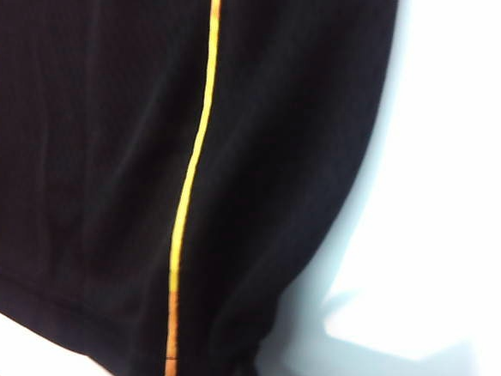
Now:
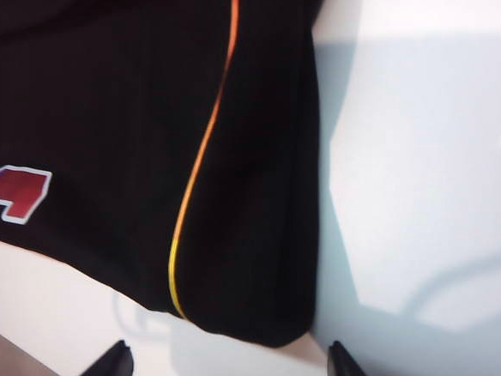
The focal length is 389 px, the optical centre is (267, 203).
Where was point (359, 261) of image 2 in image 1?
[395, 251]
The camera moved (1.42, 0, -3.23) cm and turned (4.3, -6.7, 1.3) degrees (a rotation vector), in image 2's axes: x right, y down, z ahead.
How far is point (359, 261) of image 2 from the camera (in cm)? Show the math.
In image 1: (395, 251)
Lens distortion: small
Corrected for the turn = (395, 251) rotated by (-4.3, 6.7, -1.3) degrees = (451, 280)
Disparity in x = 451 - 359 = 92 px
Pixels from centre = 451 - 267 = 184 px
Depth = (focal length × move right - pixels from centre × move ahead) / disparity = (389 × 1.42 - 184 × (-3.23)) / 92 = (552.38 - (-594.32)) / 92 = 1146.7 / 92 = 12.5 cm
